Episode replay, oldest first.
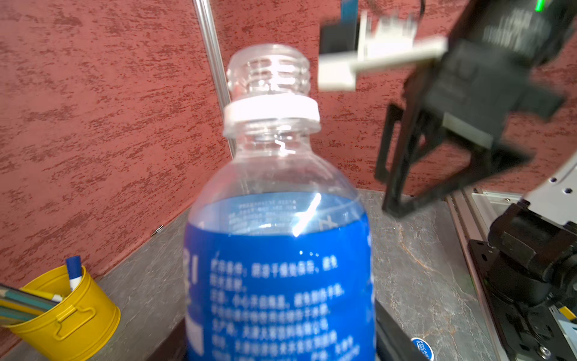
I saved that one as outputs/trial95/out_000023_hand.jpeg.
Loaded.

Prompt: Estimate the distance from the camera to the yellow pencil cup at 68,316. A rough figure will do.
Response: about 29 cm

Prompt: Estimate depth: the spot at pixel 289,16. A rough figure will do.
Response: about 57 cm

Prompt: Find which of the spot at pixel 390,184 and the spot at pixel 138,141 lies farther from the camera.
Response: the spot at pixel 138,141

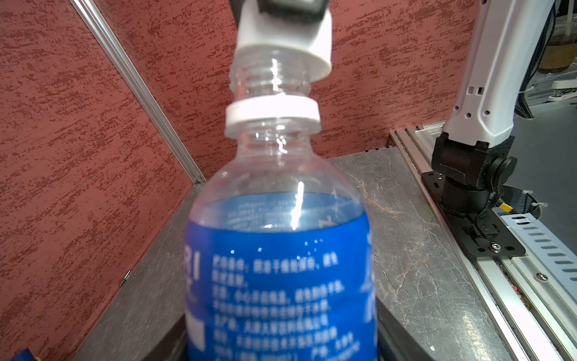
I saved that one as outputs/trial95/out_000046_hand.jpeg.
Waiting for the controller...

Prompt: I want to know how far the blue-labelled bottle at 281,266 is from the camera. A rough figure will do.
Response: about 5 cm

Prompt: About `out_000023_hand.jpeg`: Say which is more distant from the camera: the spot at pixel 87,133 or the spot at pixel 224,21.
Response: the spot at pixel 224,21

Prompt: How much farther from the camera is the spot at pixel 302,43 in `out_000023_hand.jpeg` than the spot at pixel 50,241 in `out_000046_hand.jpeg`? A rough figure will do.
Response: 17 cm

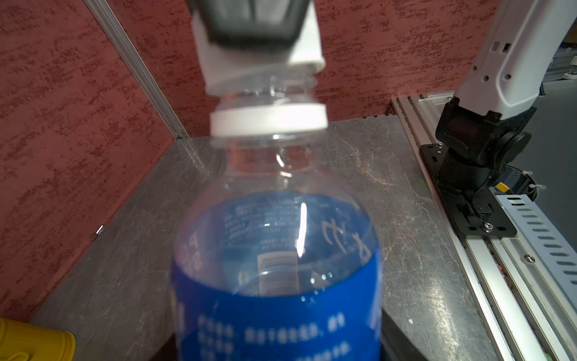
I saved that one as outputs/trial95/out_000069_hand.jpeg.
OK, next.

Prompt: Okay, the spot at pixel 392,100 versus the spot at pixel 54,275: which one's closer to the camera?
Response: the spot at pixel 54,275

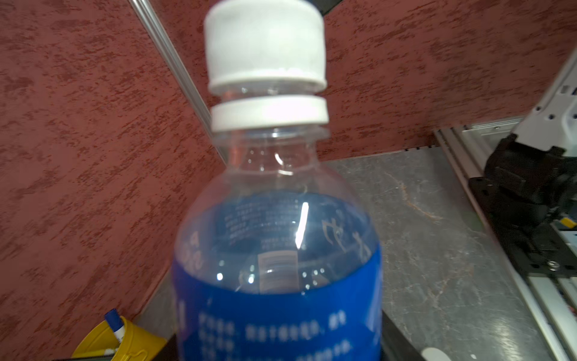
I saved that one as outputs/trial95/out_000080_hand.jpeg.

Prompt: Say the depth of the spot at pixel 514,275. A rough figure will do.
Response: about 31 cm

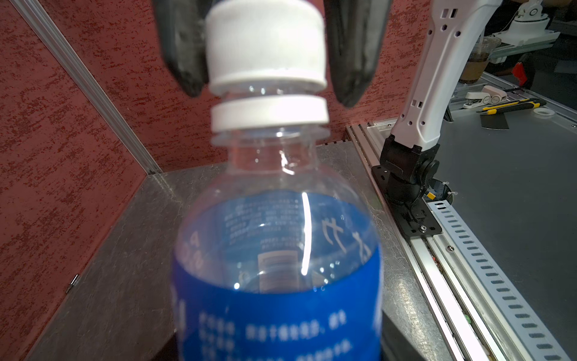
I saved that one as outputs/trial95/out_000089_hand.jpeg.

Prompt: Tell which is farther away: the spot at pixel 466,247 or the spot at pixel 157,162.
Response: the spot at pixel 157,162

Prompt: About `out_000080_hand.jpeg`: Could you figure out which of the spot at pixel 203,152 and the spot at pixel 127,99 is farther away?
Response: the spot at pixel 203,152

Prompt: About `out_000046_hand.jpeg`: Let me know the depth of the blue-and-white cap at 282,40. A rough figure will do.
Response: about 5 cm

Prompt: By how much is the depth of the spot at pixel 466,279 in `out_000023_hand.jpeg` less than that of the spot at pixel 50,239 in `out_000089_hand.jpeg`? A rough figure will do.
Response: 9 cm

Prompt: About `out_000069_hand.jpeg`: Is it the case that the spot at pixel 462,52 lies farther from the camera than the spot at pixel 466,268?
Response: yes

